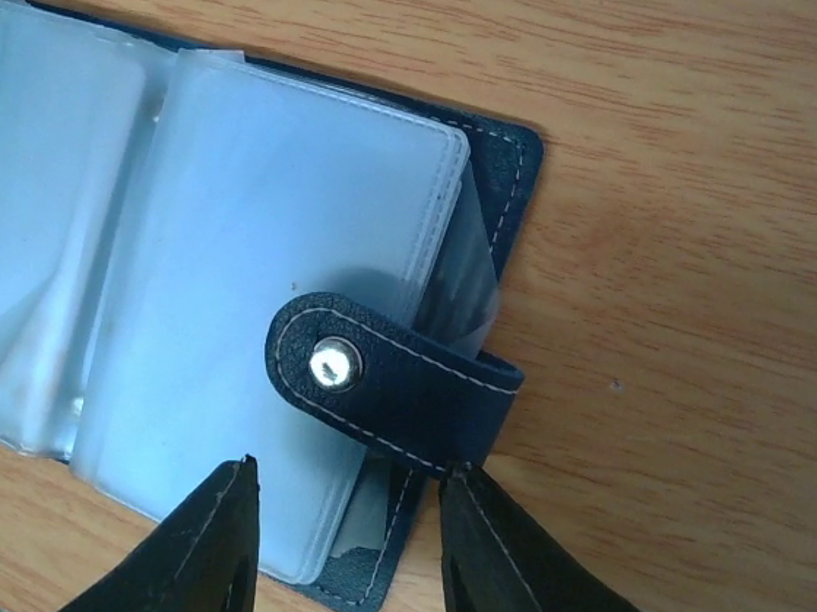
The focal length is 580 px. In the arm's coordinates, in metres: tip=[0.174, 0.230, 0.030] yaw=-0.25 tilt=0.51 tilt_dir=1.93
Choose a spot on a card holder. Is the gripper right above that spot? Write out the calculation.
Card holder: pixel (354, 577)
Spot straight below the gripper: (374, 461)
Offset right in the image ~ -0.006 m
Offset up in the image ~ -0.026 m
Image right, in the arm's axes = (cos(yaw), sin(yaw)) = (cos(-0.25), sin(-0.25)) = (0.969, -0.247)
Image up, in the arm's axes = (-sin(yaw), cos(yaw)) = (0.247, 0.969)
Move = offset right * image right + offset up * image up = -0.006 * (0.969, -0.247) + (-0.026) * (0.247, 0.969) = (-0.012, -0.024) m
Target = tip + move = (0.174, 0.230) + (-0.012, -0.024) = (0.162, 0.206) m
Length of the move = sqrt((-0.012)**2 + (-0.024)**2) = 0.027 m
Lined up (within 0.02 m)? 0.027 >= 0.02, so no
